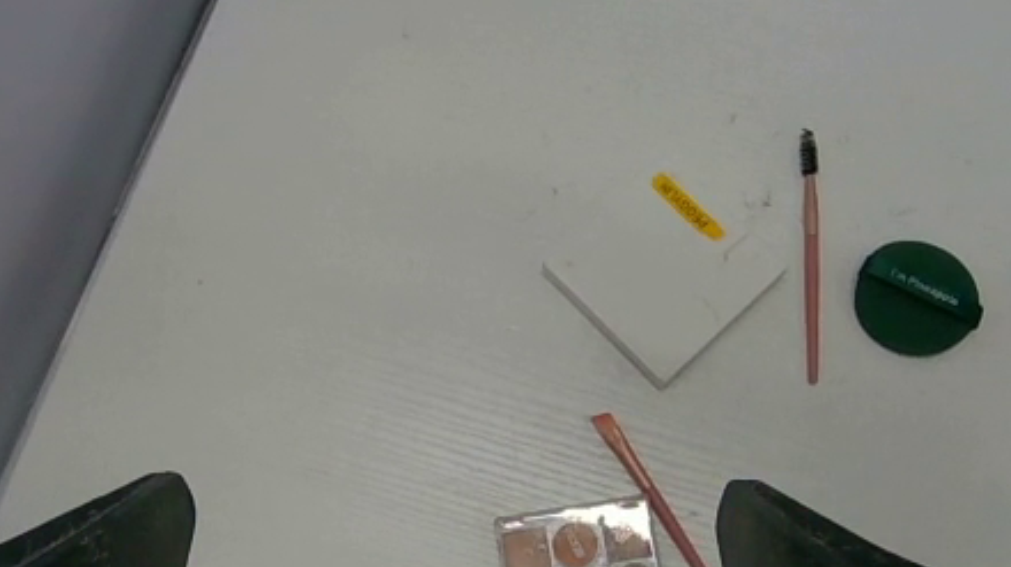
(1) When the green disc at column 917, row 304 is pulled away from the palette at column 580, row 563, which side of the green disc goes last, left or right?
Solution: left
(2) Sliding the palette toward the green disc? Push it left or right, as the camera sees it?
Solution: right
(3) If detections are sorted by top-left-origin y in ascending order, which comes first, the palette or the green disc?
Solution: the green disc
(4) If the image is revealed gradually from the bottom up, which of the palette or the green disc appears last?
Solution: the green disc
